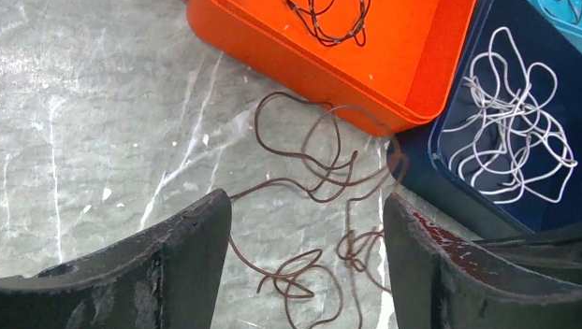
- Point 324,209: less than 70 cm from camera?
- yes
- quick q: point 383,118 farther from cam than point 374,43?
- no
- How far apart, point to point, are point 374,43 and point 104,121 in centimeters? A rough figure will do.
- Looks like 21 cm.
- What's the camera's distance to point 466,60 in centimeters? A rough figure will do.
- Approximately 29 cm.
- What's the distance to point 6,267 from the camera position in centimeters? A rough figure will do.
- Somewhere near 23 cm.
